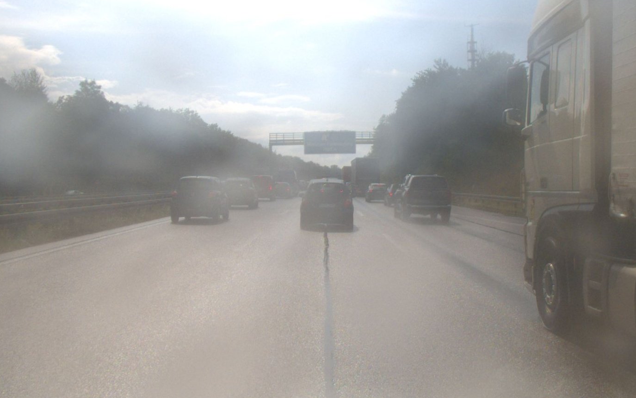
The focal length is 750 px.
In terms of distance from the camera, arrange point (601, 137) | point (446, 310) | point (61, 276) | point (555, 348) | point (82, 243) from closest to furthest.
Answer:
point (601, 137), point (555, 348), point (446, 310), point (61, 276), point (82, 243)

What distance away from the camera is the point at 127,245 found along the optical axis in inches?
701

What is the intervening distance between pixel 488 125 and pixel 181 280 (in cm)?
6137

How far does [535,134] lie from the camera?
8.33 meters

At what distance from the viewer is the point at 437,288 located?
35.2ft

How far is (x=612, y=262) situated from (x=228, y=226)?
64.4 ft

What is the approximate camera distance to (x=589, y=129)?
6.84m

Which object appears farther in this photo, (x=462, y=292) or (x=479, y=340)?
(x=462, y=292)

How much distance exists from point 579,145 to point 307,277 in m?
6.09

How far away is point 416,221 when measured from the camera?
28896 millimetres

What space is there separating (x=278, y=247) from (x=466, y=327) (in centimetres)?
971

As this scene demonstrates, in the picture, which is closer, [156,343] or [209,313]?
[156,343]

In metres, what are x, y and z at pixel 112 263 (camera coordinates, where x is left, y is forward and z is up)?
(3.75, 13.82, -1.12)

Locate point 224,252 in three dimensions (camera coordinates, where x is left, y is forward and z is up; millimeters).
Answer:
(1980, 15928, -1089)

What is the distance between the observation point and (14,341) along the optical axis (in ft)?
23.3

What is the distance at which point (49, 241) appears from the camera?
1846cm

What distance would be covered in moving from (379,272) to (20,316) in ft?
19.8

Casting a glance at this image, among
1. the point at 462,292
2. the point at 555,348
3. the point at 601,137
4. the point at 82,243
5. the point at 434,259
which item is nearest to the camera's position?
the point at 601,137

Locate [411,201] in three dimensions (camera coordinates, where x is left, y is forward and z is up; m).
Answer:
(-3.59, 28.60, -0.08)

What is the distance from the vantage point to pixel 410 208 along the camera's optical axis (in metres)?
28.6

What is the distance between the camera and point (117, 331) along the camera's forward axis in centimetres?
784

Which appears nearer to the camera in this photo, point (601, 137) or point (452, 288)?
point (601, 137)

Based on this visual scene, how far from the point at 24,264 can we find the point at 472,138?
59.7m
